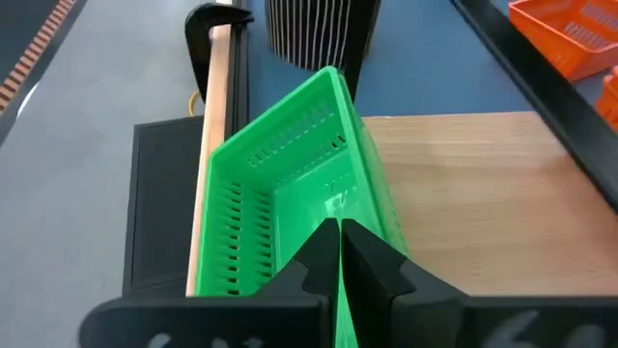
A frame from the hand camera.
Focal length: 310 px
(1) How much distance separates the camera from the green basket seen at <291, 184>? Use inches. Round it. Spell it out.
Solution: eight inches
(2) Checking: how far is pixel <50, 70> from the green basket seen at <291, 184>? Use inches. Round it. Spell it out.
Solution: seventy-six inches
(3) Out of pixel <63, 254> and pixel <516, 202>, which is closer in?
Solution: pixel <516, 202>
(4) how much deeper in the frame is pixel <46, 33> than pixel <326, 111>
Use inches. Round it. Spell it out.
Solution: sixty-one inches
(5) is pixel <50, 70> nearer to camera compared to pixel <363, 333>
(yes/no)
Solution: no
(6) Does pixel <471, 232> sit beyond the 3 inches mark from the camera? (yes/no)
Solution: yes
